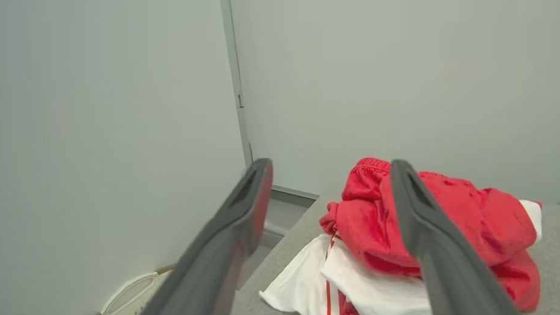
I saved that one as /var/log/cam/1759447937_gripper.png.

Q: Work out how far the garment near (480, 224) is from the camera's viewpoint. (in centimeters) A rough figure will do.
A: about 25 centimetres
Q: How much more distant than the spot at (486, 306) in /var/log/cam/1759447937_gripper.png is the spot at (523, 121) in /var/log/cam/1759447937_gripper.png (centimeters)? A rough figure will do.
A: about 55 centimetres
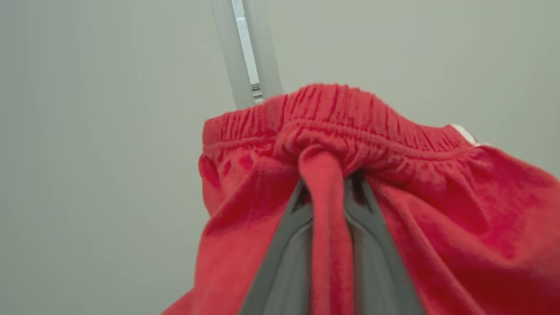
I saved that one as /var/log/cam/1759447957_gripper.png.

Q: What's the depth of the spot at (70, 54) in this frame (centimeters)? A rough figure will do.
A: about 45 centimetres
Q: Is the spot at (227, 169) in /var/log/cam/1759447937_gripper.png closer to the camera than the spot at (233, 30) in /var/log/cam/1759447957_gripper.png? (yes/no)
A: no
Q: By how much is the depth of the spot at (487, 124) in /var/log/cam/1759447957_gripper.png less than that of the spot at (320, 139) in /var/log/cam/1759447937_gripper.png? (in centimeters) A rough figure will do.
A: 26 centimetres
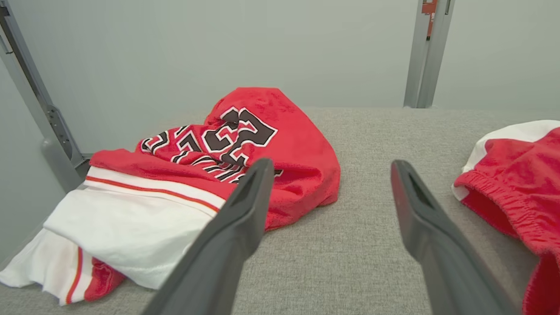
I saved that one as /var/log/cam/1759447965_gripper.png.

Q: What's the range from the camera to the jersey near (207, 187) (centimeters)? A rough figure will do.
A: about 26 centimetres
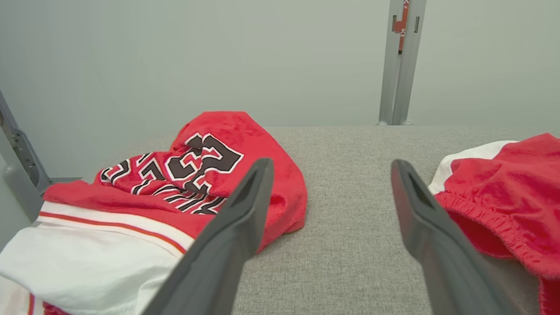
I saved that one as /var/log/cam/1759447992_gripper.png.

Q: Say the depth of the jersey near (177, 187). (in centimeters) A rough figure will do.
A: about 31 centimetres
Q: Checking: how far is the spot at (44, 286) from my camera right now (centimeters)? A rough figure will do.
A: about 20 centimetres
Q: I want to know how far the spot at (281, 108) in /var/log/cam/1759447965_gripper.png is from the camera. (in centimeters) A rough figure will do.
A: about 33 centimetres
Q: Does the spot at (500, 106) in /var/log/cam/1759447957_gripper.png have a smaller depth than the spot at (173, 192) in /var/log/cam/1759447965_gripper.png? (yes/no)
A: no
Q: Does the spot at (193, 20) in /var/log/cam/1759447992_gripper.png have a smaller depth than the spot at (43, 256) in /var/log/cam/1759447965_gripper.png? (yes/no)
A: no
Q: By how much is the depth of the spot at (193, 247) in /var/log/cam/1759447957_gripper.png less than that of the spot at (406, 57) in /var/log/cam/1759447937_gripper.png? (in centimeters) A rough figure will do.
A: 17 centimetres
